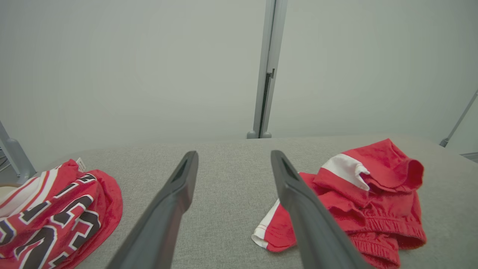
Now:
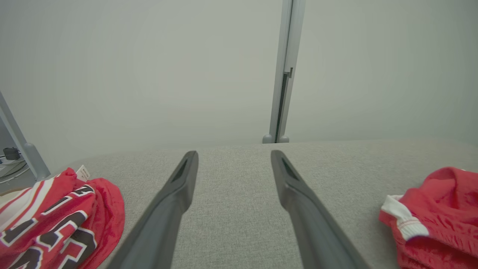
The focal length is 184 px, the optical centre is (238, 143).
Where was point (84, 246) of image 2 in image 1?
[91, 224]
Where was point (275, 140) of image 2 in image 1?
[259, 136]
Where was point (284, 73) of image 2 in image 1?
[267, 73]
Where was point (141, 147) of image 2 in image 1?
[128, 143]
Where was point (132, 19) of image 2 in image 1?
[120, 17]
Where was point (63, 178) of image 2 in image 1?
[66, 168]
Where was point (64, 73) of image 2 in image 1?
[50, 68]
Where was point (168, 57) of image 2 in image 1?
[156, 55]
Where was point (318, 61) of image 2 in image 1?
[298, 63]
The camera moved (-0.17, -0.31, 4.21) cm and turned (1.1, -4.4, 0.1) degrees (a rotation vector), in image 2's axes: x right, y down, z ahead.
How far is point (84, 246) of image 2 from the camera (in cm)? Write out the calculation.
In image 1: (91, 224)
Lens distortion: too large to triangulate
Depth: about 17.5 cm
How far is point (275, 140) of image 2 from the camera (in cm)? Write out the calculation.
In image 1: (259, 136)
Lens distortion: small
Corrected for the turn = (259, 136) rotated by (-1.1, 4.4, -0.1) degrees = (273, 139)
Shift in x = 273 - 275 = -2 px, too small to triangulate
Depth: about 77.9 cm
